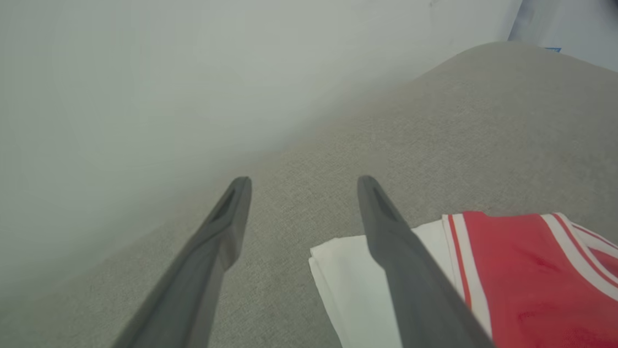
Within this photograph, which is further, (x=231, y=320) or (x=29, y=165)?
(x=29, y=165)

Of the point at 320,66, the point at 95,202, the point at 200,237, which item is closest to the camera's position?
the point at 200,237

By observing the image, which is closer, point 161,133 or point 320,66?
point 161,133

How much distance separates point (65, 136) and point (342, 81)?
45.5 cm

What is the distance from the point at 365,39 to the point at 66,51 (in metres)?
0.464

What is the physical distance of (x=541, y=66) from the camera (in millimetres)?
415

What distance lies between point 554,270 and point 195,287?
0.252 metres

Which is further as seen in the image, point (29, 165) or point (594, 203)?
point (29, 165)

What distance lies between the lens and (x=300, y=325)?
20.0 centimetres

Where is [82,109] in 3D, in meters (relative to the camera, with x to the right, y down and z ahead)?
(-0.276, -0.078, 0.320)

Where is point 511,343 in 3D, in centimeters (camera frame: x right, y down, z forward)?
(12.9, 10.8, 16.4)

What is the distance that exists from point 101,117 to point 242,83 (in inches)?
7.60

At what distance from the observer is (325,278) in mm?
221

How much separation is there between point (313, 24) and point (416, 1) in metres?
0.269

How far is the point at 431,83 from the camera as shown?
41.8 centimetres

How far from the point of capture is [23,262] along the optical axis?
375mm

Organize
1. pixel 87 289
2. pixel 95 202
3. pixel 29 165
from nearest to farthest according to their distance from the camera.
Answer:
1. pixel 87 289
2. pixel 29 165
3. pixel 95 202

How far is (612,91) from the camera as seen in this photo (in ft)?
1.156

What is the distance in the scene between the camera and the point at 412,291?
6.4cm

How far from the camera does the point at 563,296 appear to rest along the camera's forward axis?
0.176 meters

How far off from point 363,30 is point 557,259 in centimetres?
46.9

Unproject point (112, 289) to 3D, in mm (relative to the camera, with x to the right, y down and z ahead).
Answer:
(-183, 108, 250)

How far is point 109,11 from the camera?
0.930 ft
